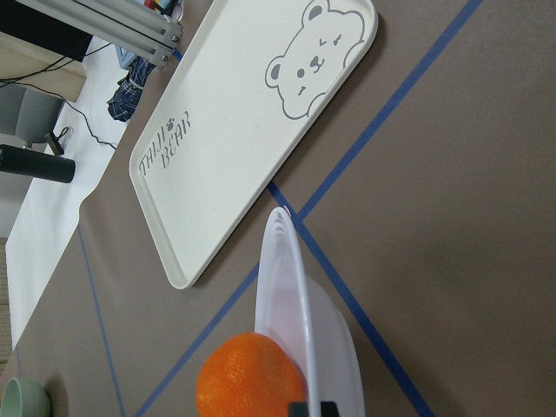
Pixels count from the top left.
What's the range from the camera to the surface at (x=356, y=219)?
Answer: Roughly 34 cm
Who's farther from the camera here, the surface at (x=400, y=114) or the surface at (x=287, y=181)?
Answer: The surface at (x=287, y=181)
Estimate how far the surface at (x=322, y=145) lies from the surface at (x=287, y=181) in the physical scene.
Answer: Roughly 5 cm
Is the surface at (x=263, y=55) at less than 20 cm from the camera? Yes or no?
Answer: No
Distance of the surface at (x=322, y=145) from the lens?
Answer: Roughly 38 cm
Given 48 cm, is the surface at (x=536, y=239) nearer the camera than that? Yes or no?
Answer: Yes
